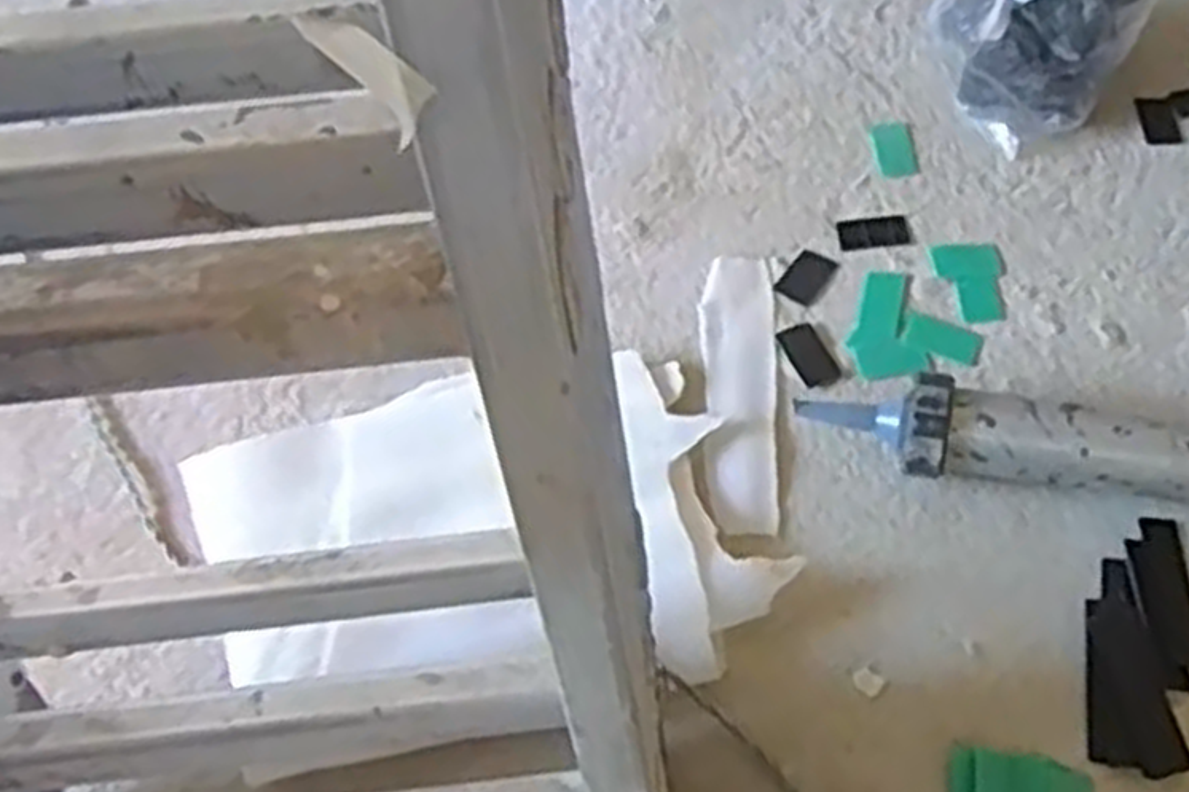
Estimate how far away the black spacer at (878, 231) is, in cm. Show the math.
Edge pixels: (836, 236), (911, 229)
Actual size ≈ 5.6 cm
Apparent size = √((911 − 836)² + (236 − 229)²) = 75 px
Focal length ≈ 1270 px
Distance = focal length × actual size / apparent size = 1270 × 5.6 / 75 = 94.8 cm
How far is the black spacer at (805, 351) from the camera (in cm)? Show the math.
Edge pixels: (790, 325), (830, 386)
Actual size ≈ 5.1 cm
Apparent size = √((830 − 790)² + (386 − 325)²) = 73 px
Distance = focal length × actual size / apparent size = 1270 × 5.1 / 73 = 88.7 cm
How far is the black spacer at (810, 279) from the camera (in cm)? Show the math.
Edge pixels: (821, 253), (790, 302)
Actual size ≈ 4.2 cm
Apparent size = √((821 − 790)² + (302 − 253)²) = 58 px
Distance = focal length × actual size / apparent size = 1270 × 4.2 / 58 = 92.0 cm
